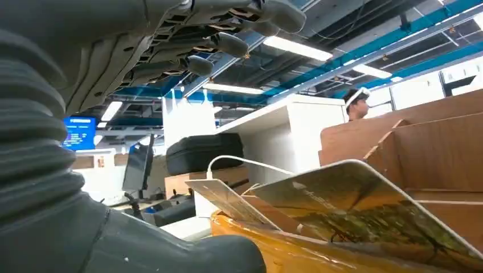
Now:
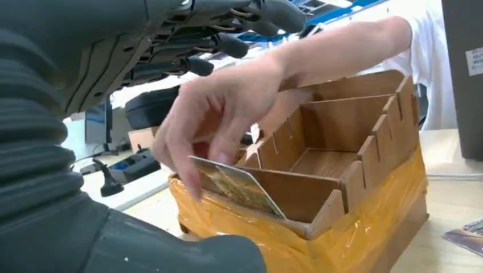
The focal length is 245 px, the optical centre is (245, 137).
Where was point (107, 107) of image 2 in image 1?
[148, 154]
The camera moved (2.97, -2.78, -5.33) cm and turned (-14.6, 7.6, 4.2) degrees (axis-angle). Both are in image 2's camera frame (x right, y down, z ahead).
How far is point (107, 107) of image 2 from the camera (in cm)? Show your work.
Same point in image 1: (148, 154)
Lens distortion: small
With the camera's turn undone = (148, 154) rotated by (14.6, -7.6, -4.2) degrees = (106, 99)
Parallax in y = 99 - 107 = -8 px, too small to triangulate
Depth by eye ~ 114.6 cm
